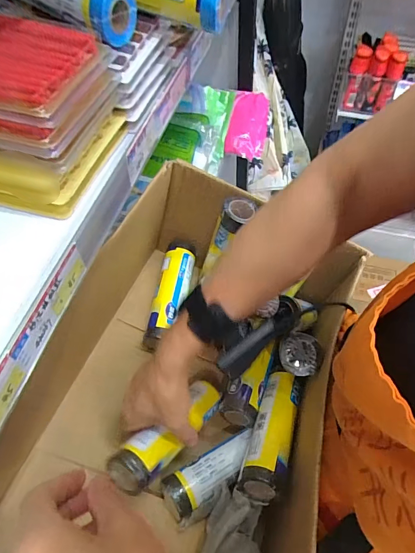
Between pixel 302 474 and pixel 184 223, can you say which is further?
pixel 184 223

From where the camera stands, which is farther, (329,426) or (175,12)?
(175,12)

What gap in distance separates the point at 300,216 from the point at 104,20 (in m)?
0.251

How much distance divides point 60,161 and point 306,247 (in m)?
0.207

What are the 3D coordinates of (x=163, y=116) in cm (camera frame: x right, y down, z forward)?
(-5.0, -18.3, 45.3)

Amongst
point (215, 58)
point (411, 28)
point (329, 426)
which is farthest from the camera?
point (411, 28)

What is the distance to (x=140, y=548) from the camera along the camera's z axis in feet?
0.546

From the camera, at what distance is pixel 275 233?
28.5 centimetres

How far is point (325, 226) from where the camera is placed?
0.914 ft

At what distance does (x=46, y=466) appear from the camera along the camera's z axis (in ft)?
1.316

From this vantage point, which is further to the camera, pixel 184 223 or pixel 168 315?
pixel 184 223

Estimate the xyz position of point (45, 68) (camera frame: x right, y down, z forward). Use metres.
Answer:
(-0.120, -0.154, 0.301)

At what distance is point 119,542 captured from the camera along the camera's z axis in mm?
167

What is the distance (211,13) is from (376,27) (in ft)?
3.043

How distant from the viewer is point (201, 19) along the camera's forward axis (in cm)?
39.4

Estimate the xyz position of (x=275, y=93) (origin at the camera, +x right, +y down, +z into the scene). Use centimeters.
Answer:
(20.1, -51.8, 110.6)

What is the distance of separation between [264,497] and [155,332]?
247 mm

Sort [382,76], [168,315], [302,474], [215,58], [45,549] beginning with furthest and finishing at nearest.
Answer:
[382,76] → [215,58] → [168,315] → [302,474] → [45,549]

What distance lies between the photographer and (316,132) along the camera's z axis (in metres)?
1.422

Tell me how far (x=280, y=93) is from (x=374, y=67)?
27.7 centimetres

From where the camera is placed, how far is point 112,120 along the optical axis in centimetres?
39.4

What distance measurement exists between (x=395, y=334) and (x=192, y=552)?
0.370 m

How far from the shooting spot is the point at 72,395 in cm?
46.1
